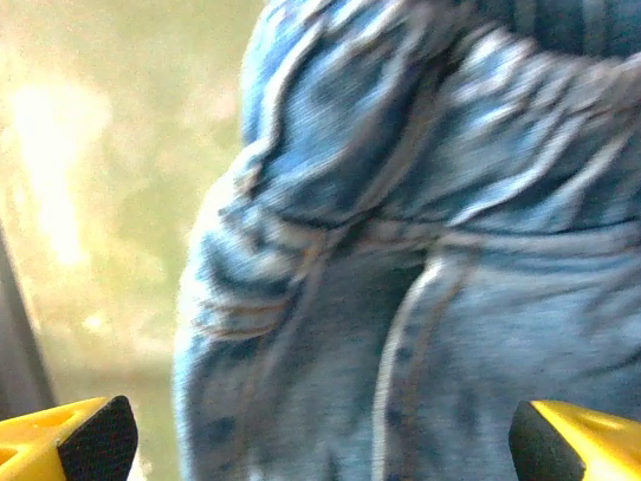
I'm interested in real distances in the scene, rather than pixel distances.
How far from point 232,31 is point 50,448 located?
10.1cm

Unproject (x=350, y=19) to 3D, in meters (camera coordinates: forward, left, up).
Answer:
(0.086, -0.006, 0.041)

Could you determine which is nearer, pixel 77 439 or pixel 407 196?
pixel 77 439

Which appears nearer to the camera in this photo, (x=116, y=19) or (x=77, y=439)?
(x=77, y=439)

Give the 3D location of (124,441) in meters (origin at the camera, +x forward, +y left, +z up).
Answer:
(0.090, 0.038, -0.039)

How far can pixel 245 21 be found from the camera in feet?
0.39

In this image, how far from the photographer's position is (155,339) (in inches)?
5.46

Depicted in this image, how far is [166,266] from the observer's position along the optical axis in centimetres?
13.3

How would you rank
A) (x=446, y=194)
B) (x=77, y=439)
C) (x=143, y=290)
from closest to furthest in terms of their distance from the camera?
(x=77, y=439), (x=446, y=194), (x=143, y=290)

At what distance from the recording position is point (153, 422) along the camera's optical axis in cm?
14.6

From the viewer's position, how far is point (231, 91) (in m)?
0.12

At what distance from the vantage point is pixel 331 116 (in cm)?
9.1

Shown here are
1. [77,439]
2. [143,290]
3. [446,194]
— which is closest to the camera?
[77,439]

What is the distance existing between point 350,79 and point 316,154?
16mm

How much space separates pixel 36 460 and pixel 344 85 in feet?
0.26

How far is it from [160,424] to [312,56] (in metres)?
0.12

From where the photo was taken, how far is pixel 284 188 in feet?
0.32

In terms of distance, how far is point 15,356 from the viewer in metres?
0.13

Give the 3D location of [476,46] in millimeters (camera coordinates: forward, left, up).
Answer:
(94, -31, 39)

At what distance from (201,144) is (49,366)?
79mm

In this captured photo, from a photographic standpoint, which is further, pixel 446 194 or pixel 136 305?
pixel 136 305

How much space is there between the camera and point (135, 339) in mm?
137
